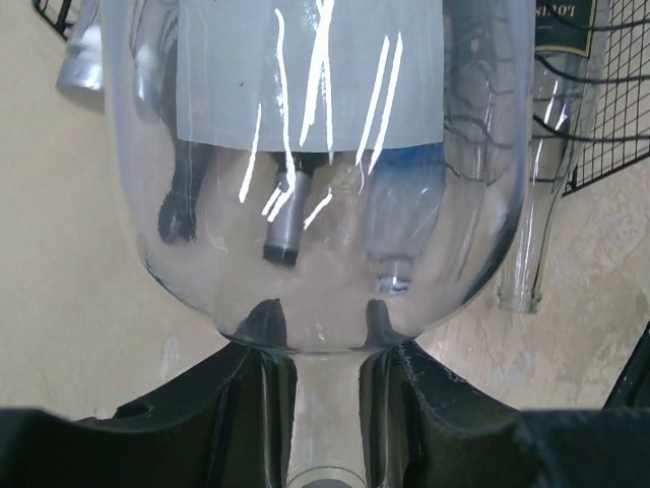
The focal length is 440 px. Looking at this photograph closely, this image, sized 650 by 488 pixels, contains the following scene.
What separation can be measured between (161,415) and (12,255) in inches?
14.62

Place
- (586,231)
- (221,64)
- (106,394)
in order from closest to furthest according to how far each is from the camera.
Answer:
(221,64)
(106,394)
(586,231)

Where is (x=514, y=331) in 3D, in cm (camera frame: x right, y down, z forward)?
(16.3, 7.6, 36.4)

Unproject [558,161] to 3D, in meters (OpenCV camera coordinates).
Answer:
(0.177, -0.063, 0.319)

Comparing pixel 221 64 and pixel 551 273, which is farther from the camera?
pixel 551 273

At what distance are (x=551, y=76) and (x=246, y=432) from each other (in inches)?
12.91

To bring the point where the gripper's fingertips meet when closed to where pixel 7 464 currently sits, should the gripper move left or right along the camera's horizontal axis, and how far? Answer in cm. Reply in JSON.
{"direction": "left", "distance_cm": 2.6}

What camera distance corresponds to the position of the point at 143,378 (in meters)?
0.353

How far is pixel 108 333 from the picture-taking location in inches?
14.08

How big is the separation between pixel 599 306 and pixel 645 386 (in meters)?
0.075

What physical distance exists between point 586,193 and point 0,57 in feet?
1.723

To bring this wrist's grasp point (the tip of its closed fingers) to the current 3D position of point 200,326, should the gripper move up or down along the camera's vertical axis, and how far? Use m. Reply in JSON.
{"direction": "down", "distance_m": 0.042}

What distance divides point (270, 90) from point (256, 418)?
0.244ft

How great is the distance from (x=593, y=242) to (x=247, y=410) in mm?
384

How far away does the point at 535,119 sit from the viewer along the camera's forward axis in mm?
318

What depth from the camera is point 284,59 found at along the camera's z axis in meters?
0.064

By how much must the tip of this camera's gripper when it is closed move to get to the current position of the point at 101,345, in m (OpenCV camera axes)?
(-0.179, 0.055, 0.208)

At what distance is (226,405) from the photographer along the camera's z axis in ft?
0.262

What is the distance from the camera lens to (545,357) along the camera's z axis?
1.188 feet

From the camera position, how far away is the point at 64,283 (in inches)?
14.26

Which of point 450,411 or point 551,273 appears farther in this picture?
point 551,273

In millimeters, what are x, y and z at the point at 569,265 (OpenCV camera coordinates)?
(217, 19, 373)

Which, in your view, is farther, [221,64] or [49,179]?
[49,179]

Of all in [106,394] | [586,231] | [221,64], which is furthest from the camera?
[586,231]

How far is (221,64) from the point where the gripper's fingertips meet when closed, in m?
0.099

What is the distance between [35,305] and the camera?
359mm

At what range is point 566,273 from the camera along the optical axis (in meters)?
0.372
